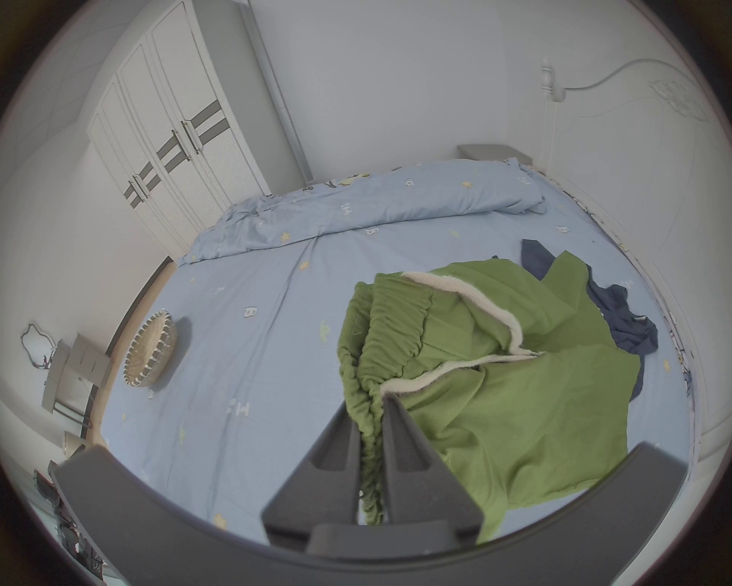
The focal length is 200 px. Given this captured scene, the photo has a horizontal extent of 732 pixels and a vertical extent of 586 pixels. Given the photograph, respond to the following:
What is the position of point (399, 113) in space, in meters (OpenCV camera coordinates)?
(0.231, -1.211, 1.033)

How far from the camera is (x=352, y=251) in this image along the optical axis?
0.544 meters

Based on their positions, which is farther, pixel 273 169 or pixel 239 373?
pixel 273 169

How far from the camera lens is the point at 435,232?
1.717 feet

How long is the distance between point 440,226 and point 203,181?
1.461 m

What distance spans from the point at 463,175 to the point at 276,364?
76.4cm

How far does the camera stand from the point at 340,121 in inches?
43.38

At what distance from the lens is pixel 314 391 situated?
12.50 inches

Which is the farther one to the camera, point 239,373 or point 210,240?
point 210,240

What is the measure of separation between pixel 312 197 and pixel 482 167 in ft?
2.266

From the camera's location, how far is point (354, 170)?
1.386 meters

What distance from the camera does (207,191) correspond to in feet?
3.362

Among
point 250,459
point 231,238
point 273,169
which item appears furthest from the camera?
point 273,169

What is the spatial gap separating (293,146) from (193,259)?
108.7cm

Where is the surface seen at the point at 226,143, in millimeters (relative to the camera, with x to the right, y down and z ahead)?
(-779, -846, 795)

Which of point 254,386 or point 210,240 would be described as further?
point 210,240

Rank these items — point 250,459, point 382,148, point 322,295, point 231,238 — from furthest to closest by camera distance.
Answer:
point 382,148, point 231,238, point 322,295, point 250,459

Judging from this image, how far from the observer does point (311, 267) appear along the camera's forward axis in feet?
1.766

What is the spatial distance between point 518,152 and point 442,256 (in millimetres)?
1265

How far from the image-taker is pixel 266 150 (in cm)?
97.3

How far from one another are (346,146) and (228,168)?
82.9 cm

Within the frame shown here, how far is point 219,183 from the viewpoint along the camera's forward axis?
0.989 meters

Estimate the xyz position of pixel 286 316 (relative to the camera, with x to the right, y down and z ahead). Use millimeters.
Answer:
(-185, 52, 443)
